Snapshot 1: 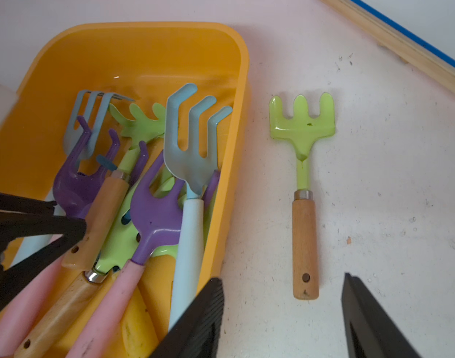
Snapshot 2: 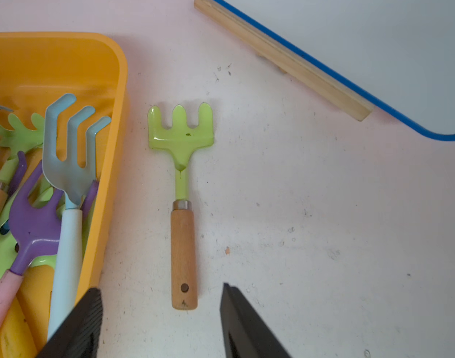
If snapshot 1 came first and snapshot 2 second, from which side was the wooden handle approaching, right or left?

Right.

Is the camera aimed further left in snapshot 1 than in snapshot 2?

Yes.

